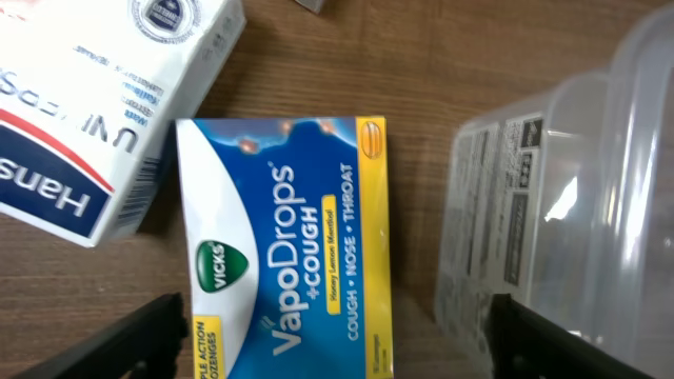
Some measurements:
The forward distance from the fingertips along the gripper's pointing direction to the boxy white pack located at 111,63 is 5 cm.
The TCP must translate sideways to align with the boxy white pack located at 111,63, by 7 cm to the left.
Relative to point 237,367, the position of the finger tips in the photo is higher.
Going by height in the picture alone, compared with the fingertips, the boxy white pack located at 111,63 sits higher.
